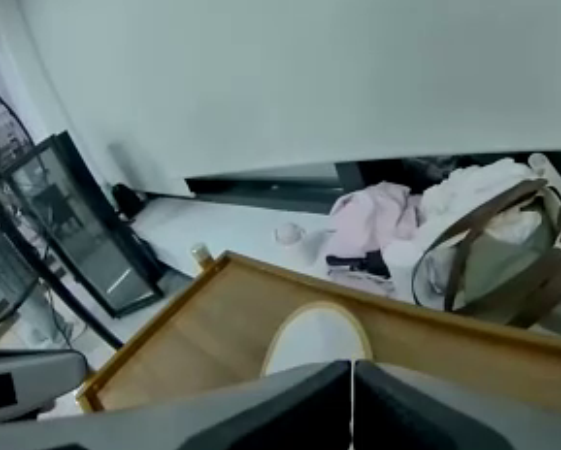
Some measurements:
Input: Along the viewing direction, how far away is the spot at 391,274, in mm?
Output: 544 mm
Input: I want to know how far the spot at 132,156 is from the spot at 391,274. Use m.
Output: 1.393 m
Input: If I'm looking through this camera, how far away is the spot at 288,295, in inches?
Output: 13.8 in
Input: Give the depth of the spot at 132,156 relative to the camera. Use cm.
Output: 145.0 cm
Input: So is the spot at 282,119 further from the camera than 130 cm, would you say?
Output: no
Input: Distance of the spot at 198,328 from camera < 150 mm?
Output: no
